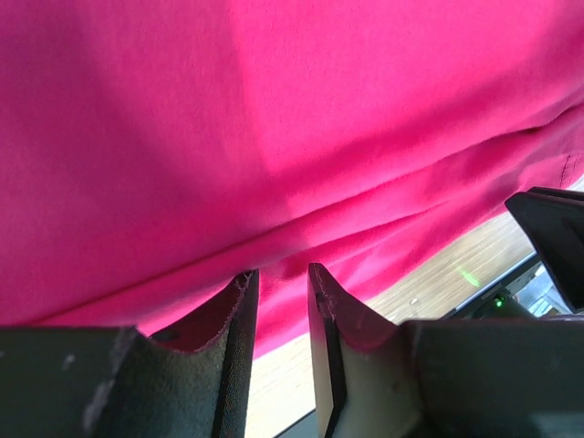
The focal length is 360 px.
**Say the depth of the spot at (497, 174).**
~19.5 cm

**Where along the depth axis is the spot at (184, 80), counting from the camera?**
~9.1 cm

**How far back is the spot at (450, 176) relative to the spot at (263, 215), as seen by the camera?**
~5.0 cm

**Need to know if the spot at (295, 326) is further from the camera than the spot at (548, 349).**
Yes

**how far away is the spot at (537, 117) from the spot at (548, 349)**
~19.6 cm

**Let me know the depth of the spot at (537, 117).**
~18.5 cm

